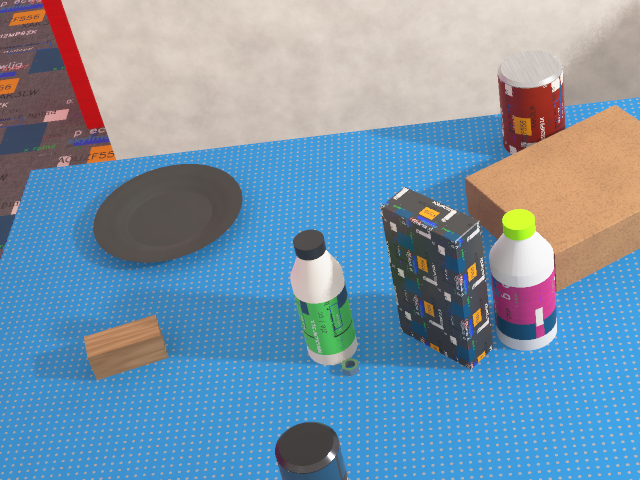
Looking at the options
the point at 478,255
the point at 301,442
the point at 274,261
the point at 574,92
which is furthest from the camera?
the point at 574,92

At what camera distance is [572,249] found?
1209mm

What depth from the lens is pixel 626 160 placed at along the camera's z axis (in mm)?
1293

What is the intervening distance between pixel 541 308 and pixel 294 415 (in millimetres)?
262

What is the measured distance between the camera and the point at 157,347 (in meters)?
1.243

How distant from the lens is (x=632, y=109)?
4.752 feet

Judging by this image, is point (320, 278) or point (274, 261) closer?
point (320, 278)

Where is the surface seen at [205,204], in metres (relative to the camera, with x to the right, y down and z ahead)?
(-0.139, -0.043, 1.439)

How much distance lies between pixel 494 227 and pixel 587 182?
0.111 metres

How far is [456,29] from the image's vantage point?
1813mm

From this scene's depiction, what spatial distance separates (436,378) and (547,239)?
0.613 ft

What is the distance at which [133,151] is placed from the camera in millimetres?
1981

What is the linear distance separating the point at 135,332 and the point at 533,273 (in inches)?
16.49

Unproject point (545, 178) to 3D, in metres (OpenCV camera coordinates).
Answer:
(0.245, -0.067, 1.292)

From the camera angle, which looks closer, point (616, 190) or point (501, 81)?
point (616, 190)

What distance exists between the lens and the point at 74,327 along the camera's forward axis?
1.317 metres

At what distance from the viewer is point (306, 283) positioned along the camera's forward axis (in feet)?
3.748
